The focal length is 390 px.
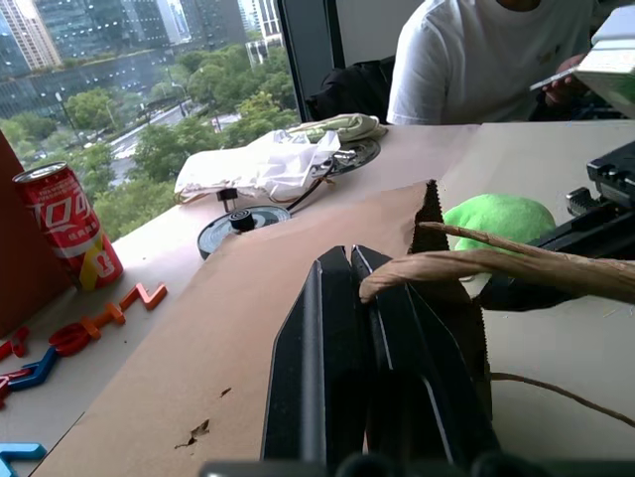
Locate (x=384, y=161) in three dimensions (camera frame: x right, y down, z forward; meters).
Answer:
(0.102, -0.124, 0.599)

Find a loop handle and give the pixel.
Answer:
(517, 267)

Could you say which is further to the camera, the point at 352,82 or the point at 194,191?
the point at 352,82

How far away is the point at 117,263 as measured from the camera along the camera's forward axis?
18.32 inches

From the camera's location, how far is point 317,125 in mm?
679

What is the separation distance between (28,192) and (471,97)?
2.708 ft

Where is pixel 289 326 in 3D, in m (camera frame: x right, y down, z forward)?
(-0.005, 0.015, 0.068)

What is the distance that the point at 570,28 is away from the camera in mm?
838

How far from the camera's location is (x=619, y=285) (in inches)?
2.34

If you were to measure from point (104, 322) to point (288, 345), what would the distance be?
0.390m

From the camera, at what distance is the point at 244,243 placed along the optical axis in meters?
0.248

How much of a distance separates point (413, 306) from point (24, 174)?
0.459m

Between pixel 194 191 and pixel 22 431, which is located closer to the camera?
pixel 22 431

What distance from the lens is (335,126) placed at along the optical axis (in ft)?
2.212

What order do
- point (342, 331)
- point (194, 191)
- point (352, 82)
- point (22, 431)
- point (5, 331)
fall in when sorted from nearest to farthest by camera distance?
1. point (342, 331)
2. point (22, 431)
3. point (5, 331)
4. point (194, 191)
5. point (352, 82)

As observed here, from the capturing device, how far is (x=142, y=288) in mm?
421

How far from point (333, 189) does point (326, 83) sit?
17.88 inches

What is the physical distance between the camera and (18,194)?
0.388m
